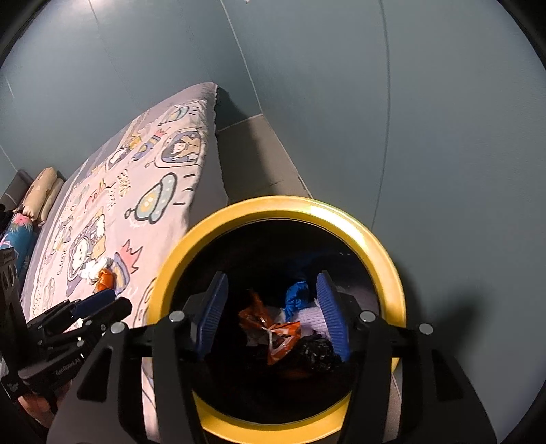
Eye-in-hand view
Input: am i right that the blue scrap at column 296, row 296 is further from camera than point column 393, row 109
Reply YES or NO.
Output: YES
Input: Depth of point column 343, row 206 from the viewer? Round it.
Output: 55 cm
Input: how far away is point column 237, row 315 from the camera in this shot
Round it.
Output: 35 cm
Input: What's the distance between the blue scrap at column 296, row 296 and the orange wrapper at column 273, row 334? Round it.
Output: 8 cm
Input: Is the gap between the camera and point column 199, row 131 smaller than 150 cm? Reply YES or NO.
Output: YES
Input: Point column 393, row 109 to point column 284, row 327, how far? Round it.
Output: 37 cm
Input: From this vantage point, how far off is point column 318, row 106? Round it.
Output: 42 cm
